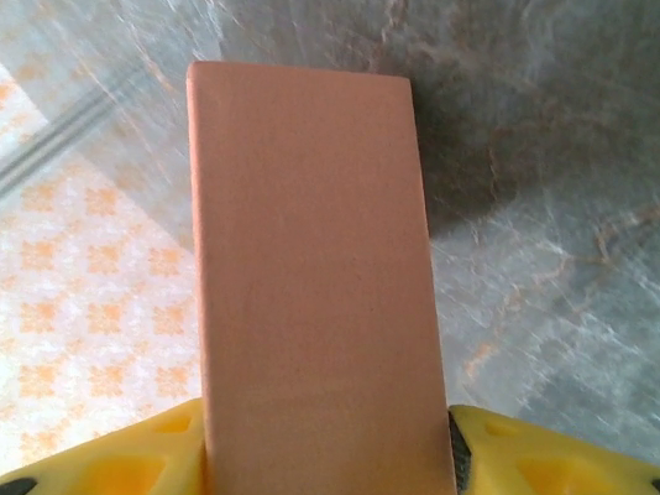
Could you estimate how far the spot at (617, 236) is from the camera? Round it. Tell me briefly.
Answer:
Estimated at 9cm.
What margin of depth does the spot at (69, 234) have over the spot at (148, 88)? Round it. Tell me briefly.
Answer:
54cm more distance.
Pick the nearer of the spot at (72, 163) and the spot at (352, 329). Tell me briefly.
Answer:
The spot at (352, 329), by the look of it.
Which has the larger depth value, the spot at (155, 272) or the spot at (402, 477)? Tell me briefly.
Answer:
The spot at (155, 272) is further away.
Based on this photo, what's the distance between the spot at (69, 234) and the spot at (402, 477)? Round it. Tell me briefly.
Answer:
Around 81cm.
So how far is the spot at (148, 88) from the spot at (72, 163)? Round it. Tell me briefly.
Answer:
About 66cm apart.
